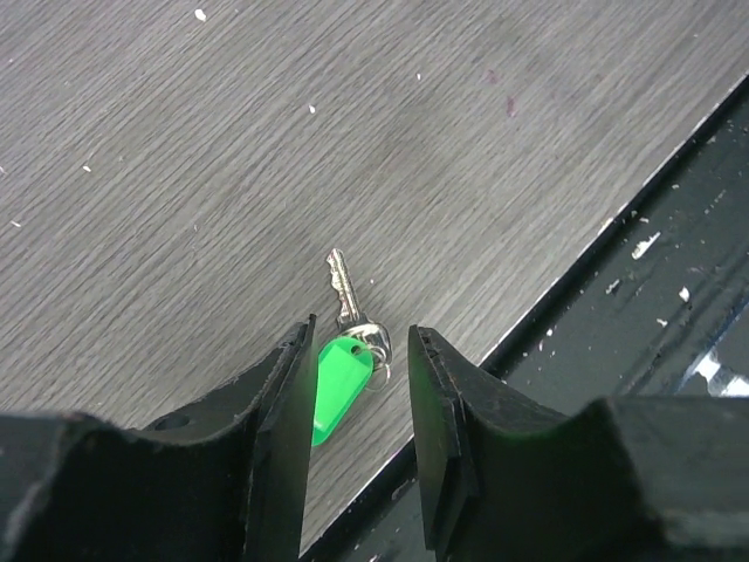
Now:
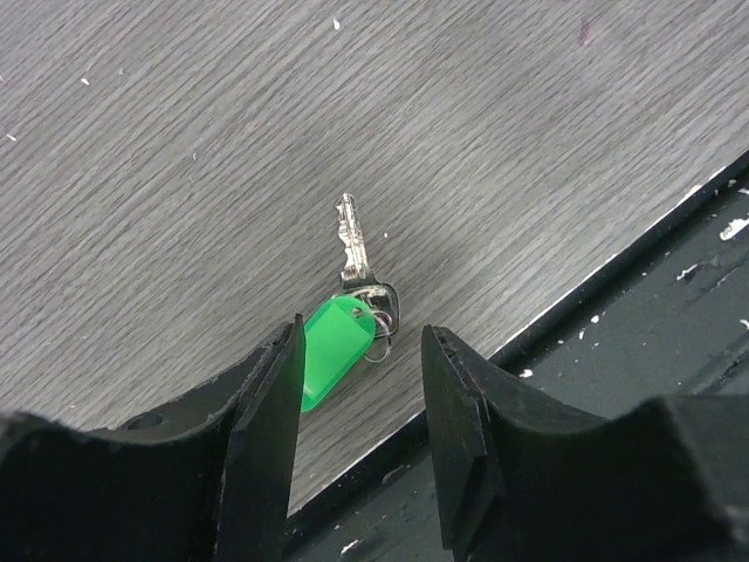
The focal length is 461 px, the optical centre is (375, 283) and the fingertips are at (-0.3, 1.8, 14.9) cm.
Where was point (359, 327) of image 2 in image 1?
[359, 362]
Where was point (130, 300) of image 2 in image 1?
[144, 363]
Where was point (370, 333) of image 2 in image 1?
[369, 366]
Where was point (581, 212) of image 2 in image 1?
[527, 247]
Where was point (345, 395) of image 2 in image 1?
[352, 424]
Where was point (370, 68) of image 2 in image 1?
[344, 143]
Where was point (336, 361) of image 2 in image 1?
[342, 394]
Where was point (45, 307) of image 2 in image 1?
[57, 380]
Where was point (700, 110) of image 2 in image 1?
[603, 161]
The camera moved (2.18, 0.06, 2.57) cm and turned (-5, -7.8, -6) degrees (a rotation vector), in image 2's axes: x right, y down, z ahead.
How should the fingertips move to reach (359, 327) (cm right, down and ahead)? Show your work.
Match in image 1: (359, 362)
Lens distortion: small
With the camera's turn undone = (359, 362) rotated by (5, 7.8, 6) degrees = (416, 323)
Disparity in x = 416 − 359 = 57 px
Pixels from centre = 416 − 375 = 41 px
Depth = (focal length × move right − pixels from centre × move ahead) ÷ disparity = (461 × 2.18 − 41 × 2.57) ÷ 57 = (1004.98 − 105.37) ÷ 57 = 899.61 ÷ 57 = 15.8 cm
Right of the camera = (x − centre x) × depth ÷ focal length = (359 − 375) × 15.8 ÷ 461 = -0.5 cm
Down from the camera = (y − centre y) × depth ÷ focal length = (327 − 283) × 15.8 ÷ 461 = 1.5 cm
From the fingertips = (right, down, depth) − fingertips = (-0.5, 1.5, 15.8) − (-0.3, 1.8, 14.9) = (-0.2, -0.3, 0.9) cm
Would the fingertips close on that exact spot? maybe
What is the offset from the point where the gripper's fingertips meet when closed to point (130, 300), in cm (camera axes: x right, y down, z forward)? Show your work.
Match in image 1: (144, 363)
Lens distortion: small
With the camera's turn undone = (144, 363) rotated by (5, 7.8, 6) degrees = (215, 299)
Disparity in x = 215 − 130 = 85 px
Pixels from centre = 215 − 375 = -160 px
Depth = (focal length × move right − pixels from centre × move ahead) ÷ disparity = (461 × 2.18 − (-160) × 2.57) ÷ 85 = (1004.98 − (-411.2)) ÷ 85 = 1416.18 ÷ 85 = 16.7 cm
Right of the camera = (x − centre x) × depth ÷ focal length = (130 − 375) × 16.7 ÷ 461 = -8.9 cm
Down from the camera = (y − centre y) × depth ÷ focal length = (300 − 283) × 16.7 ÷ 461 = 0.6 cm
From the fingertips = (right, down, depth) − fingertips = (-8.9, 0.6, 16.7) − (-0.3, 1.8, 14.9) = (-8.6, -1.2, 1.8) cm
Would the fingertips close on that exact spot? no
